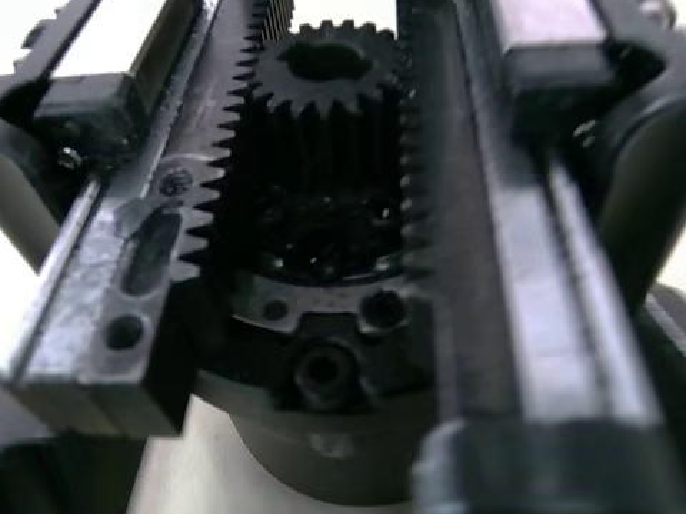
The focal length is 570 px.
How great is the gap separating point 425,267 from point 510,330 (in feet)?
0.037

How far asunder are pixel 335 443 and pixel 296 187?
0.113ft

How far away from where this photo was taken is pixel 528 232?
63 millimetres

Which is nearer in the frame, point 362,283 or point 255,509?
point 362,283

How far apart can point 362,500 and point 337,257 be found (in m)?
0.044

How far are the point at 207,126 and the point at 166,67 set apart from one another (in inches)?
0.40

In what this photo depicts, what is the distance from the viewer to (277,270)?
0.230 ft

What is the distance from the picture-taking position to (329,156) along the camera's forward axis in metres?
0.072

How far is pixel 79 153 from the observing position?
60 mm

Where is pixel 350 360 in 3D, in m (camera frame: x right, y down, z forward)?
(0.001, 0.011, 0.063)

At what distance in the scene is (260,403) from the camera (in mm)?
64

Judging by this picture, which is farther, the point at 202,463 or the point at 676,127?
the point at 202,463

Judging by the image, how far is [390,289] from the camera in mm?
66

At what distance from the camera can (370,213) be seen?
7.4 cm

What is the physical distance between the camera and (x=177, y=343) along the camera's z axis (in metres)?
0.062

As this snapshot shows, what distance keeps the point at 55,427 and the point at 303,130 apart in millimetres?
46

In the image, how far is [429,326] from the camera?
60 millimetres

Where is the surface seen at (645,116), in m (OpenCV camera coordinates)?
(0.033, -0.015, 0.062)

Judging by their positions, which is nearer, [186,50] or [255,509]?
[186,50]

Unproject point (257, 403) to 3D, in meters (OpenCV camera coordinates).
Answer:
(-0.010, 0.017, 0.064)

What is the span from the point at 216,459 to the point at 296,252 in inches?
1.87
